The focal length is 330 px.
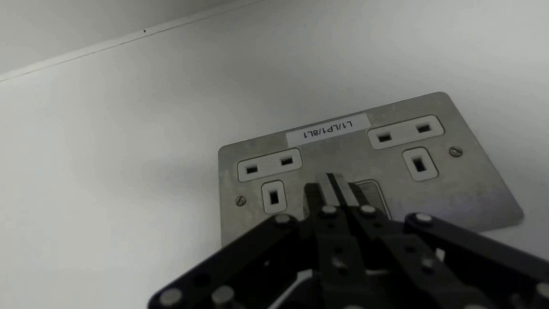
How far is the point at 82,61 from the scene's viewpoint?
0.32m

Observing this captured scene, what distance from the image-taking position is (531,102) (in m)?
0.18

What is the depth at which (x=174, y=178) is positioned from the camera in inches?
8.27

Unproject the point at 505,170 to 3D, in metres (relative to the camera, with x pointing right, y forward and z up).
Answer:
(0.115, 0.166, -0.008)

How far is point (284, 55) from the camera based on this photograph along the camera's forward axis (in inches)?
9.93

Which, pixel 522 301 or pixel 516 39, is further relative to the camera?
pixel 516 39

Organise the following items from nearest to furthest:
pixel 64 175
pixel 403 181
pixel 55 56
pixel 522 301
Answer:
1. pixel 522 301
2. pixel 403 181
3. pixel 64 175
4. pixel 55 56

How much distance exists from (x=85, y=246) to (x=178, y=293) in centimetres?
14.6

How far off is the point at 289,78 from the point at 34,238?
0.664ft

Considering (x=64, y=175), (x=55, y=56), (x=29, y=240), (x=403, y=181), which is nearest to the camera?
(x=403, y=181)

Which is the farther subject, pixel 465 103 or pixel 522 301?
pixel 465 103

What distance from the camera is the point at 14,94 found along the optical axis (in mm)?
312

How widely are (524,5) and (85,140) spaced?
0.33m

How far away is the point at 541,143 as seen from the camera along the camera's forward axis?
0.556 feet

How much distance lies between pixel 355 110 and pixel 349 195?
82 millimetres

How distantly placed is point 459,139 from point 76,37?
0.33 metres

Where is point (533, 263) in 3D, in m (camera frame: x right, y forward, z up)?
(0.075, 0.096, -0.031)

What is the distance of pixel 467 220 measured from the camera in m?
0.15

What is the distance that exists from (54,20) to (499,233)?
37.0 cm

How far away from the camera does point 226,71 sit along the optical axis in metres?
0.26

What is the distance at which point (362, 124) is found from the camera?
19.9cm

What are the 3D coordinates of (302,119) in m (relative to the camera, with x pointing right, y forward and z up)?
(0.018, 0.213, 0.023)

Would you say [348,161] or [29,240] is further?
[29,240]
